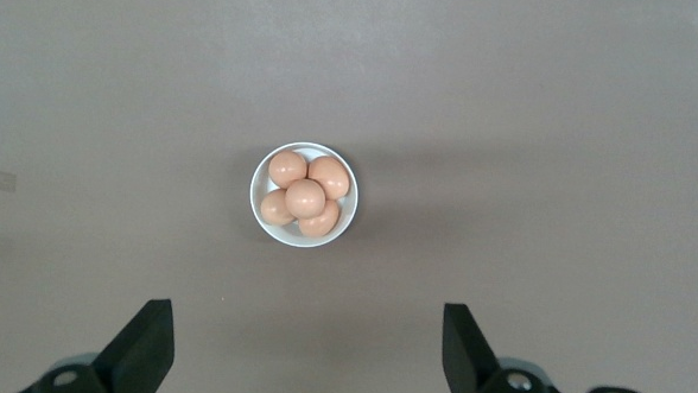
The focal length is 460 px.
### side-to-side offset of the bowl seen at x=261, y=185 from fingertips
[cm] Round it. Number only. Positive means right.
-8

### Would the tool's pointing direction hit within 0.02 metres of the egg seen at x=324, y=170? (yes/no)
yes

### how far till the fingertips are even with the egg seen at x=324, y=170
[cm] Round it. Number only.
35

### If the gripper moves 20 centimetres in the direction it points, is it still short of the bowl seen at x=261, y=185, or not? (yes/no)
yes

